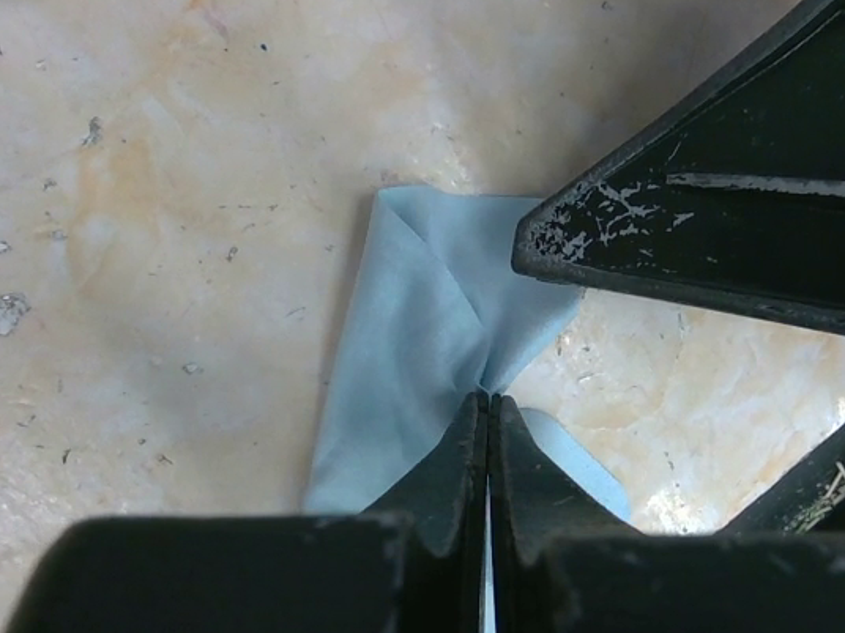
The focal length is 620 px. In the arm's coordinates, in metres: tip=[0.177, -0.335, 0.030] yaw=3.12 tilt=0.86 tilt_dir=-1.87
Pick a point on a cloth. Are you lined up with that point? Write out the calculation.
Cloth: at (442, 325)
Spot straight below the gripper: (471, 400)
Offset right in the image ≈ -0.008 m
Offset up in the image ≈ 0.021 m
Image right, in the arm's axes = (cos(yaw), sin(yaw)) = (cos(3.12), sin(3.12)) = (-1.000, 0.022)
Image up, in the arm's axes = (-sin(yaw), cos(yaw)) = (-0.022, -1.000)
Move = offset right · image right + offset up · image up = -0.008 · (-1.000, 0.022) + 0.021 · (-0.022, -1.000) = (0.008, -0.021) m
Goal = tip + move = (0.177, -0.335) + (0.008, -0.021) = (0.185, -0.356) m
Distance to move = √(0.008² + (-0.021)²) = 0.022 m
Lined up (within 0.02 m)? 0.022 ≥ 0.02, so no
